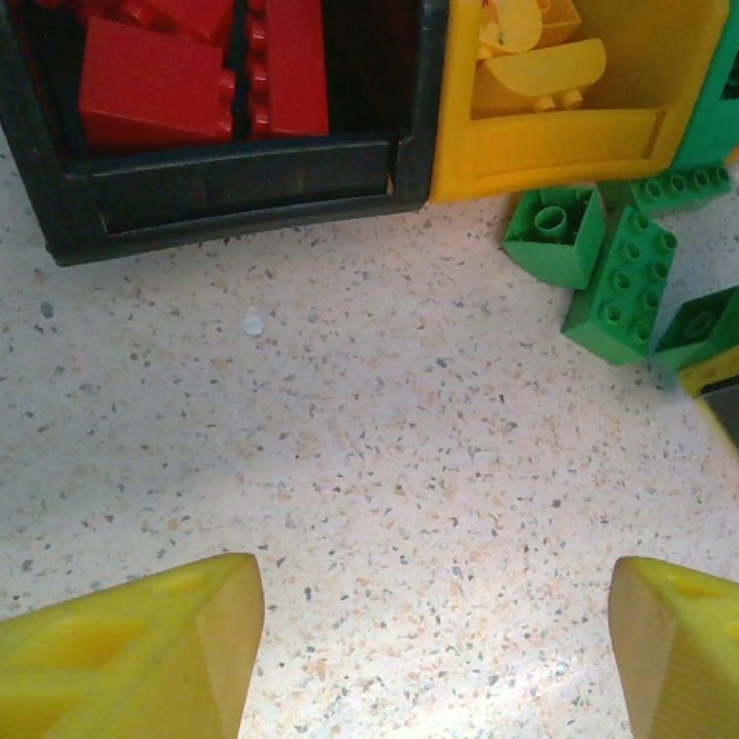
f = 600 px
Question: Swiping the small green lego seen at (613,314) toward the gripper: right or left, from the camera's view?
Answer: left

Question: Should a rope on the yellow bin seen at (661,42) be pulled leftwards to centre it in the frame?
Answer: yes

